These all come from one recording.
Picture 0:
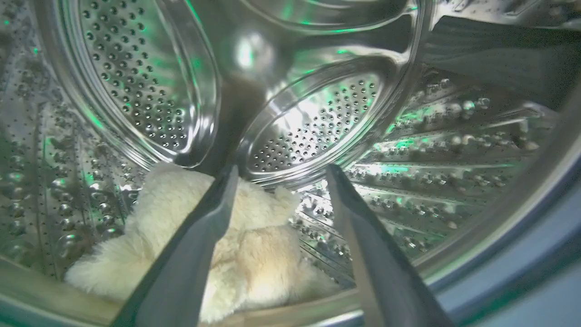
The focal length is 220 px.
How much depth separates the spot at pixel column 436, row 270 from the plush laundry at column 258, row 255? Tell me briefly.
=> That's about 6.2 centimetres.
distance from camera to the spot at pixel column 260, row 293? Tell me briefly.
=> Estimated at 20.3 centimetres.
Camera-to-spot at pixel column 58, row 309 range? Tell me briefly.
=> I'd estimate 11.8 centimetres.
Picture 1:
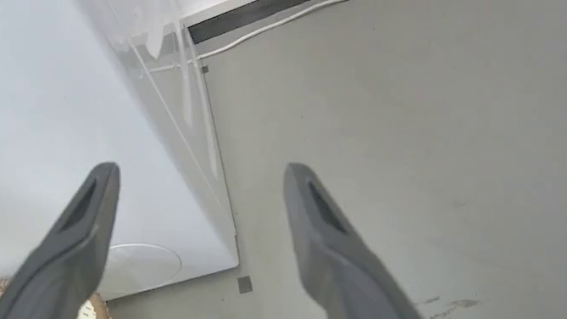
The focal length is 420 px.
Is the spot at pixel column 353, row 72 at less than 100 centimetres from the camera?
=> yes
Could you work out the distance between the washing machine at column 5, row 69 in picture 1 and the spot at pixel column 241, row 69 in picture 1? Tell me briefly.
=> Close to 57.2 centimetres.
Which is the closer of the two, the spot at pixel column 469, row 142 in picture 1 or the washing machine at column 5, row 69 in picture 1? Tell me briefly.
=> It's the washing machine at column 5, row 69 in picture 1.
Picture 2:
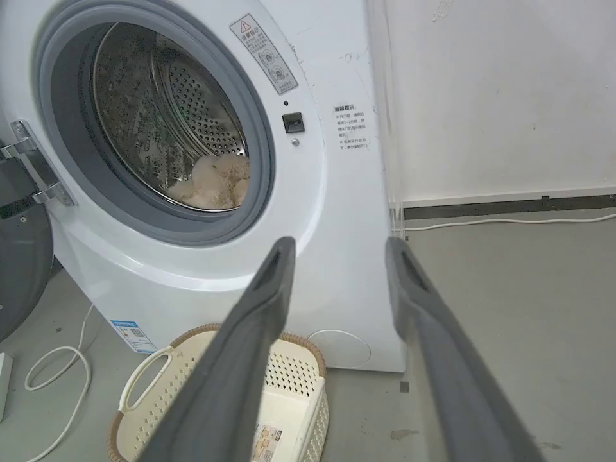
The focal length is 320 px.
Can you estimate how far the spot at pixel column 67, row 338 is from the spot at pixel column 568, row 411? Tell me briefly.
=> I'd say 117.5 centimetres.
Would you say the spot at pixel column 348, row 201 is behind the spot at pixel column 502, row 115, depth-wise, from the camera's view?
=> no
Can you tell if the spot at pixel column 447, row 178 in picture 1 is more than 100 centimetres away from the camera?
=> no
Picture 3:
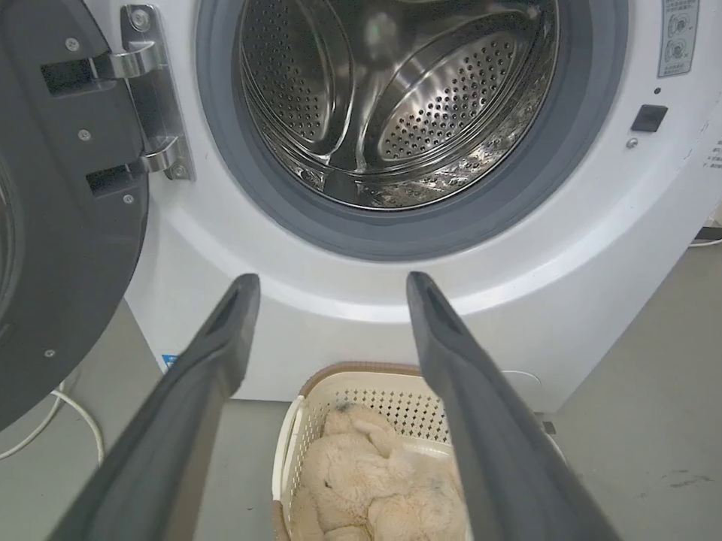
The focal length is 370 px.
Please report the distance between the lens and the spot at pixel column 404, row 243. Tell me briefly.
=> About 39.8 centimetres.
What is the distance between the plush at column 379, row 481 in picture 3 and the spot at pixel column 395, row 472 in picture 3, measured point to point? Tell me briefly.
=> It comes to 2.1 centimetres.
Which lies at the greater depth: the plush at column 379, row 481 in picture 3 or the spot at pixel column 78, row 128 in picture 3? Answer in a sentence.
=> I'd go with the plush at column 379, row 481 in picture 3.
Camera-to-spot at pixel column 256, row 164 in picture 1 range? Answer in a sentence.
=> The spot at pixel column 256, row 164 in picture 1 sits about 63.9 centimetres away.
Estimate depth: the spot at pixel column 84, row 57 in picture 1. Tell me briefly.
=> Estimated at 24.6 centimetres.
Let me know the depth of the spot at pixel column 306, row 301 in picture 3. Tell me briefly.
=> 43.9 centimetres.
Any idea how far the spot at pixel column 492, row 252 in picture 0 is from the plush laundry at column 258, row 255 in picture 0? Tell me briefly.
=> Just about 18.5 centimetres.
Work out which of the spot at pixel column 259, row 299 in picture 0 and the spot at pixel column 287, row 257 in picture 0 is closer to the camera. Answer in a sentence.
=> It looks like the spot at pixel column 259, row 299 in picture 0 is nearer.
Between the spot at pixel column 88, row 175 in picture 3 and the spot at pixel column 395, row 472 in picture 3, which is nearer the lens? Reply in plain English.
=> The spot at pixel column 88, row 175 in picture 3, by the look of it.
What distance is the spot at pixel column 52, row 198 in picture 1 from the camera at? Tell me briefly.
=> It's 33.2 centimetres away.
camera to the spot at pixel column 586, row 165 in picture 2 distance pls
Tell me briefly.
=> I'd say 74.8 centimetres.
